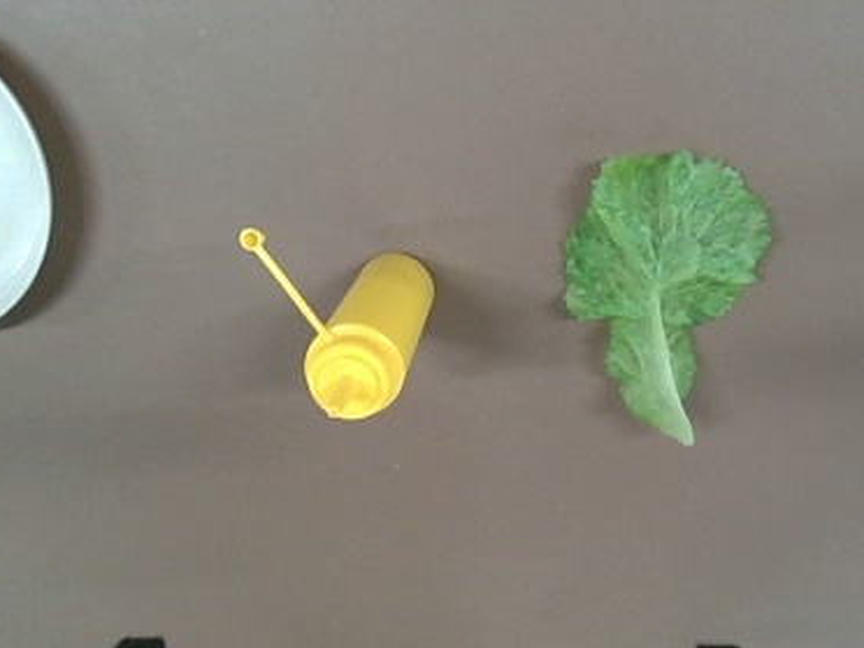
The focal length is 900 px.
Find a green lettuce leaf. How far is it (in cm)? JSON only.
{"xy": [670, 240], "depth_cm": 51.9}
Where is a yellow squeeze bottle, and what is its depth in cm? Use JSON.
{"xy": [361, 356], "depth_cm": 41.2}
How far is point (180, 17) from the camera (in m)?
0.509
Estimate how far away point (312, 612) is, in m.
0.641
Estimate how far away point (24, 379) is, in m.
0.590
